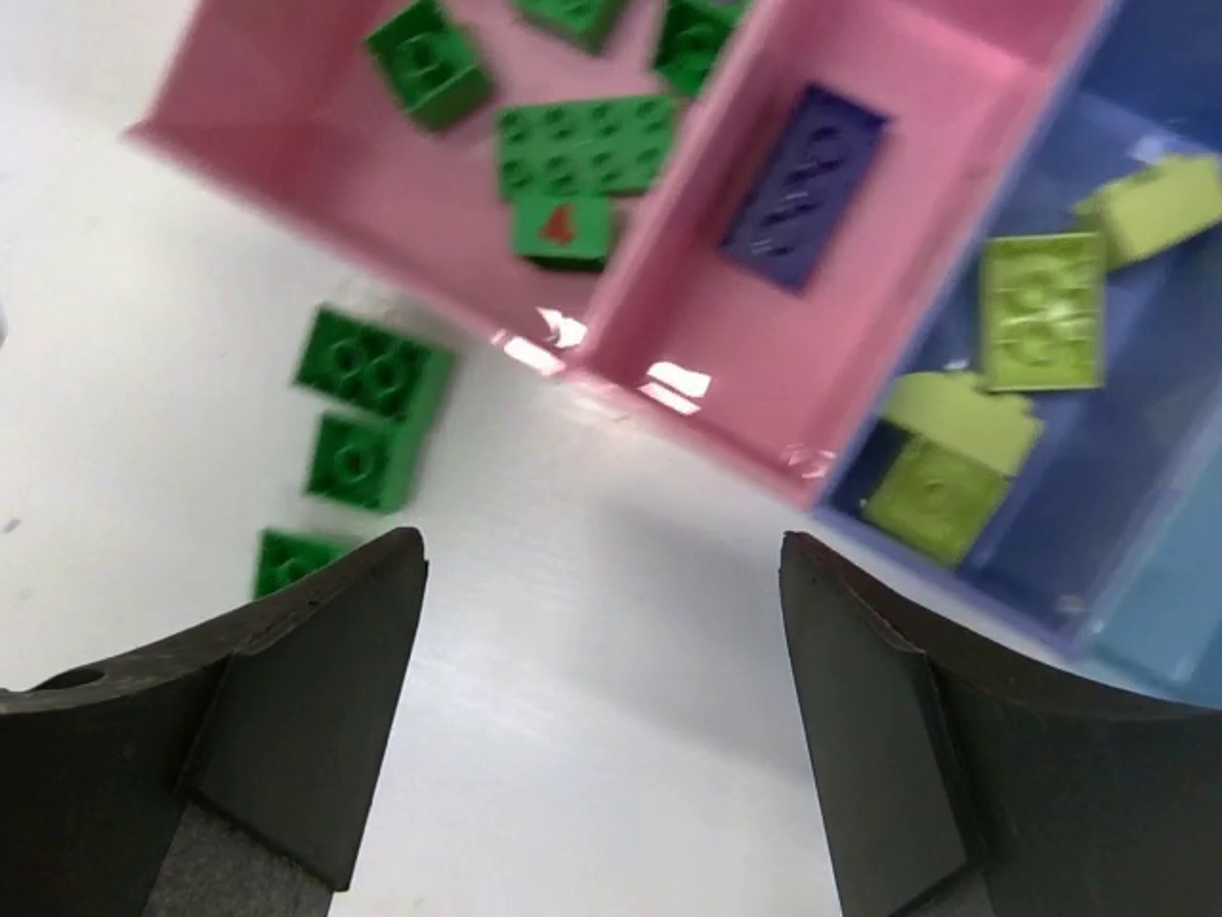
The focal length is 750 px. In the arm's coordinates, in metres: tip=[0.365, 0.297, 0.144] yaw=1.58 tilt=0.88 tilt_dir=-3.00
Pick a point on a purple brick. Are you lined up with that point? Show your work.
Purple brick: at (825, 148)
Where the gripper would land if lowered straight down: (669, 506)
Offset right in the image ≈ 0.053 m
Offset up in the image ≈ 0.120 m
Image right, in the arm's axes = (cos(yaw), sin(yaw)) = (cos(1.58), sin(1.58)) = (-0.009, 1.000)
Image up, in the arm's axes = (-sin(yaw), cos(yaw)) = (-1.000, -0.009)
Move = offset right * image right + offset up * image up = 0.053 * (-0.009, 1.000) + 0.120 * (-1.000, -0.009) = (-0.120, 0.052) m
Target = tip + move = (0.365, 0.297) + (-0.120, 0.052) = (0.245, 0.349) m
Distance to move = sqrt((-0.120)^2 + 0.052^2) = 0.131 m
Lined up (within 0.02 m)? 0.131 >= 0.02, so no
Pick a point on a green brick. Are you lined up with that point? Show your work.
Green brick: at (426, 56)
Where the gripper would land if lowered straight down: (669, 506)
Offset right in the image ≈ -0.082 m
Offset up in the image ≈ 0.156 m
Image right, in the arm's axes = (cos(yaw), sin(yaw)) = (cos(1.58), sin(1.58)) = (-0.009, 1.000)
Image up, in the arm's axes = (-sin(yaw), cos(yaw)) = (-1.000, -0.009)
Move = offset right * image right + offset up * image up = -0.082 * (-0.009, 1.000) + 0.156 * (-1.000, -0.009) = (-0.155, -0.083) m
Target = tip + move = (0.365, 0.297) + (-0.155, -0.083) = (0.210, 0.214) m
Distance to move = sqrt((-0.155)^2 + (-0.083)^2) = 0.176 m
Lined up (within 0.02 m)? 0.176 >= 0.02, so no
